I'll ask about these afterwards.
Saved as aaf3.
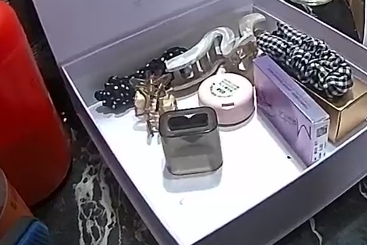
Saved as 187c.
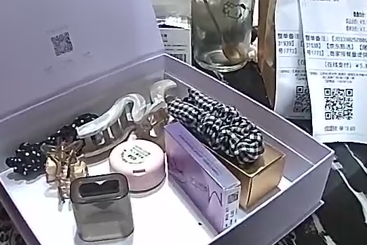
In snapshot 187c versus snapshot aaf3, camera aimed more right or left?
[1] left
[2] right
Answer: 2
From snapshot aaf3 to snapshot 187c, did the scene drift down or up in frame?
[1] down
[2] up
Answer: 1
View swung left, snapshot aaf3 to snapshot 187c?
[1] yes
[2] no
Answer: 2
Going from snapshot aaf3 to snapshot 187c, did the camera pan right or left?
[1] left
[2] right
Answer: 2
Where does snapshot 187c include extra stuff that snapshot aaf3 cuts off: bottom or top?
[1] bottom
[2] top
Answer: 2
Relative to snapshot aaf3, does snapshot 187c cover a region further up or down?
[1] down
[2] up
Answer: 2
